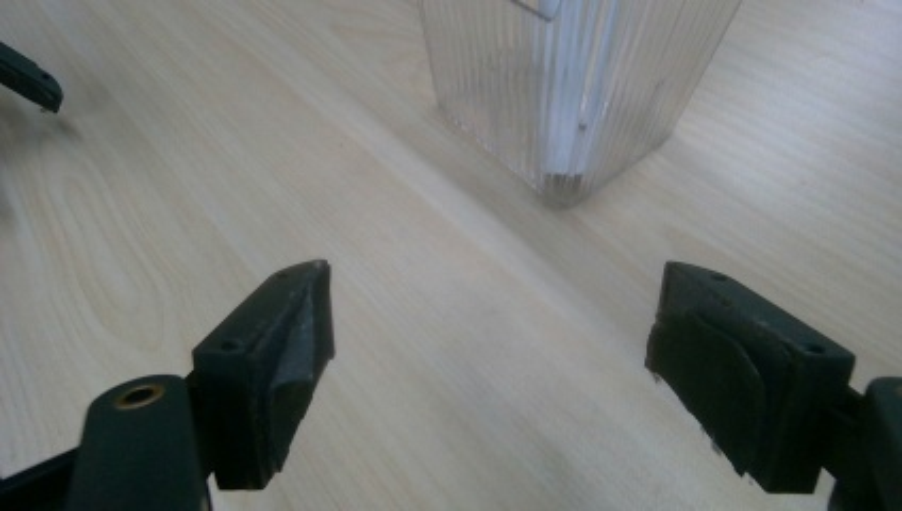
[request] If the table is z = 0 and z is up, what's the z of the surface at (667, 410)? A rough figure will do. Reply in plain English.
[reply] It's 0.00m up.
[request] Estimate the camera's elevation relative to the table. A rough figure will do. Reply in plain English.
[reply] The camera is at 0.17m.
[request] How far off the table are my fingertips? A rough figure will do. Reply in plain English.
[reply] The tips are 0.07m up.
